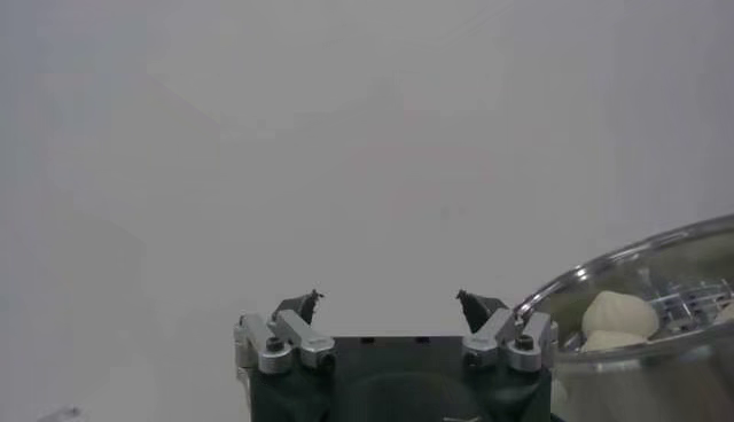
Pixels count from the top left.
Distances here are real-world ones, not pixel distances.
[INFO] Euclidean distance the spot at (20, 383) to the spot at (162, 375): 22.2 centimeters
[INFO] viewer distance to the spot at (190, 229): 64.7 centimeters
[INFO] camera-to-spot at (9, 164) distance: 64.0 centimeters
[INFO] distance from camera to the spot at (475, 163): 66.8 centimeters
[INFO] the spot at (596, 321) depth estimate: 42.2 centimeters
